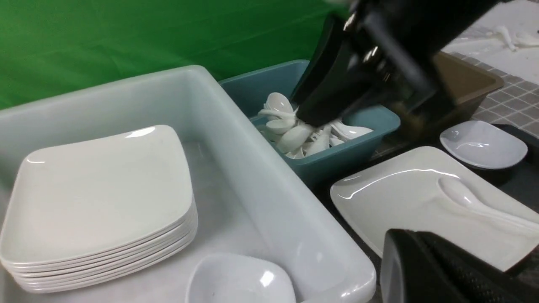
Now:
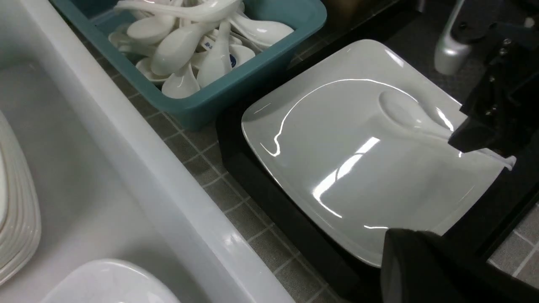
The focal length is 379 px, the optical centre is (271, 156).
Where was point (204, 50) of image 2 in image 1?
[311, 141]
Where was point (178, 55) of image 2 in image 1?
[295, 141]
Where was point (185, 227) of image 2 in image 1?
[297, 213]
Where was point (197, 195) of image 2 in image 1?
[307, 192]
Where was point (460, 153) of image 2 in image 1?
[507, 230]
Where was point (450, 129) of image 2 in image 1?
[500, 212]
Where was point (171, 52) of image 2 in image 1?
[290, 139]
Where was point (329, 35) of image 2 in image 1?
[403, 142]
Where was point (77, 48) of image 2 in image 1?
[246, 120]
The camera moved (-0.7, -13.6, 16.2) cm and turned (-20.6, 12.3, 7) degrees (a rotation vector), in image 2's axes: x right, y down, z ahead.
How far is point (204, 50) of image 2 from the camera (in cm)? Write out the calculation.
Match in image 1: (311, 141)
Lens distortion: small
Without the rotation = (311, 141) rotated by (20.6, -12.3, -7) degrees = (217, -4)
Disparity in y = -4 - 50 = -54 px
Pixels from centre = -4 - 156 = -160 px
Depth = (focal length * move down - pixels from centre * move ahead) / disparity = (379 * (-13.6) - (-160) * 16.2) / (-54) = (-5154.4 - (-2592)) / (-54) = -2562.4 / (-54) = 47.5 cm
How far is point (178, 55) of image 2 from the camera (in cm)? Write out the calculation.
Match in image 1: (295, 141)
Lens distortion: small
Without the rotation = (295, 141) rotated by (20.6, -12.3, -7) degrees = (200, -3)
Disparity in y = -3 - 55 = -58 px
Pixels from centre = -3 - 156 = -159 px
Depth = (focal length * move down - pixels from centre * move ahead) / disparity = (379 * (-13.6) - (-159) * 16.2) / (-58) = (-5154.4 - (-2575.8)) / (-58) = -2578.6 / (-58) = 44.5 cm
